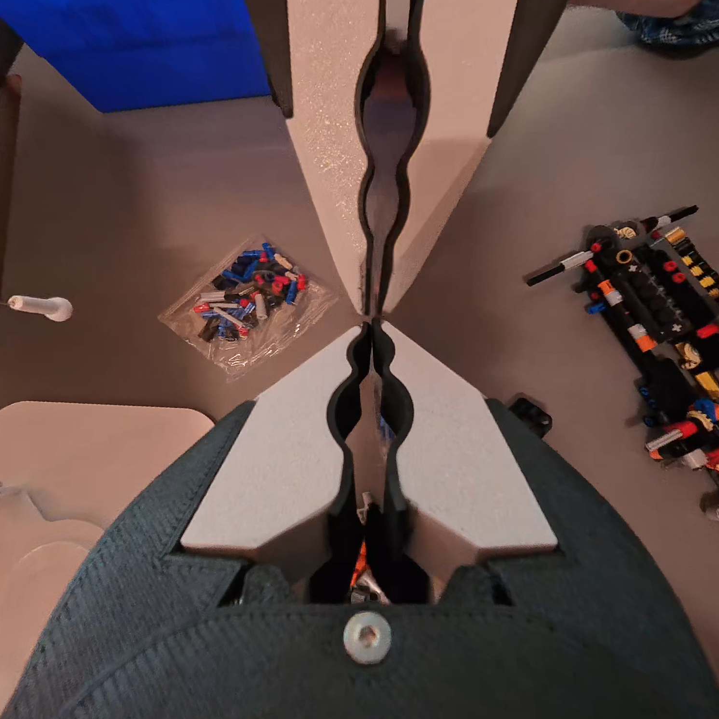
### Give the depth of the blue bin at (116,16) relative to the camera.
Around 0.259m.

### What's the depth of point (518,487) in this frame?
That's 0.072m.

### how far is it point (393,235) to the blue bin at (116,16)
Looks like 0.278m.

### How far does the camera sit from point (227,262)?
Roughly 0.286m.

### Nearer to camera: point (688,459), or point (393,235)?
Point (393,235), by the look of it.

